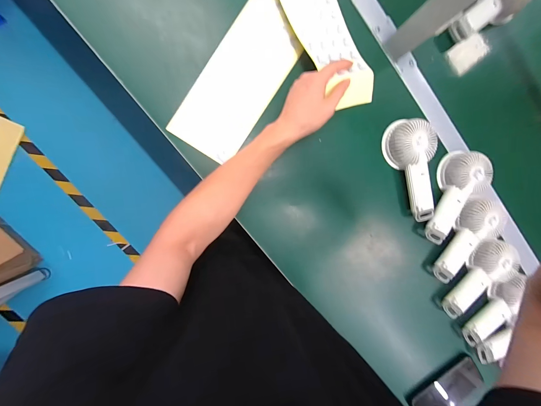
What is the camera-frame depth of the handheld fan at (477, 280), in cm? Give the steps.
Edges: (441, 305), (514, 247)
Physical span across the line of sight ≈ 18.1 cm
Apparent span = √((514 - 441)² + (305 - 247)²) = 93 px
Focal length ≈ 240 px
Distance = focal length × physical span / apparent span = 240 × 18.1 / 93 = 46.7 cm
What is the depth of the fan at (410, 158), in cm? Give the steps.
Edges: (418, 118), (418, 222)
Physical span across the line of sight ≈ 18.5 cm
Apparent span = 222 - 118 = 104 px
Distance = focal length × physical span / apparent span = 240 × 18.5 / 104 = 42.7 cm
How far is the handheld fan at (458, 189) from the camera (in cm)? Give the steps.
Edges: (489, 158), (425, 235)
Physical span across the line of sight ≈ 18.7 cm
Apparent span = √((489 - 425)² + (235 - 158)²) = 100 px
Distance = focal length × physical span / apparent span = 240 × 18.7 / 100 = 44.9 cm
